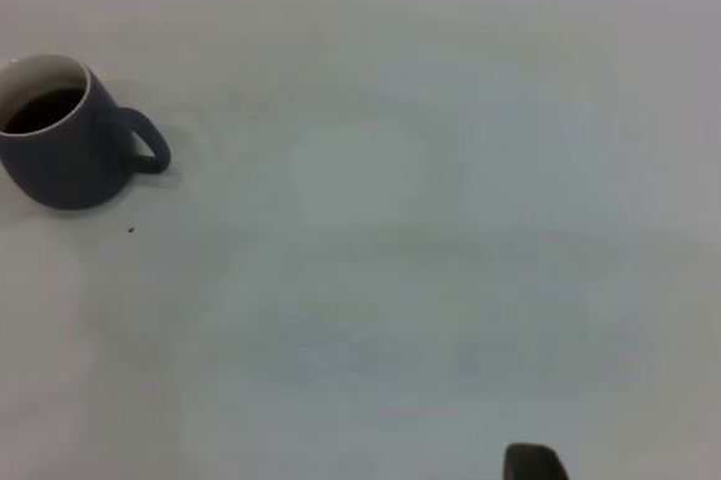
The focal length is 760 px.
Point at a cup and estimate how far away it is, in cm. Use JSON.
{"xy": [58, 138], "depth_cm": 51.7}
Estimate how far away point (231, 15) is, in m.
0.70
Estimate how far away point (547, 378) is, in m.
0.51
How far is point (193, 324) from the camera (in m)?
0.54
